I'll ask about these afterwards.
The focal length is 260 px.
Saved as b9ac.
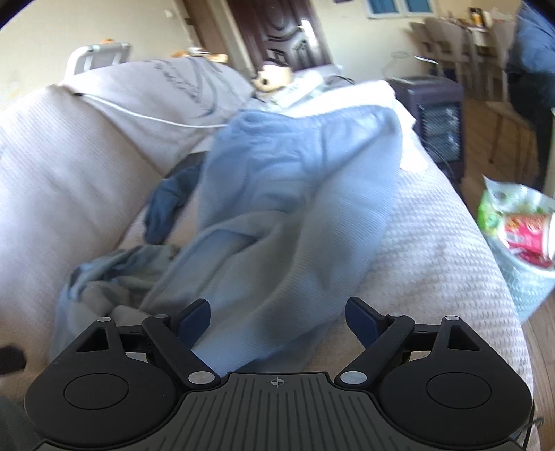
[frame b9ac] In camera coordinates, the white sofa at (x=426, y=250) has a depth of 23.2 centimetres.
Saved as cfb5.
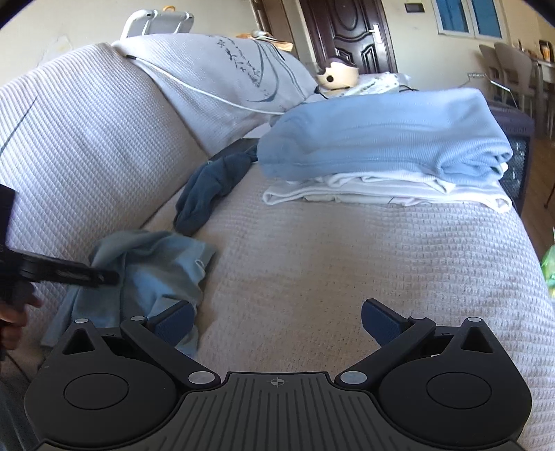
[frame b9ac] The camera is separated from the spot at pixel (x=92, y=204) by 40.7 centimetres.
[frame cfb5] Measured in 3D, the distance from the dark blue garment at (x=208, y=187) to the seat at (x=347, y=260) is 26.6 centimetres.
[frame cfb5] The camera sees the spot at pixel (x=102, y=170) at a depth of 35.7 centimetres.
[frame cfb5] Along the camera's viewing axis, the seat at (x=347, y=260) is 25.3 centimetres out.
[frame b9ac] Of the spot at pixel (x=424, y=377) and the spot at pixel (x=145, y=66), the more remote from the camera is the spot at pixel (x=145, y=66).
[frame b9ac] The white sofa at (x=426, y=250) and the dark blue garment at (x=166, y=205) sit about 43.4 centimetres from each other.
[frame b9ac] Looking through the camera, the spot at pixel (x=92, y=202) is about 40.7 centimetres away.
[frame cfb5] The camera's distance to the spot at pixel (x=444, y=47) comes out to 192.1 centimetres.
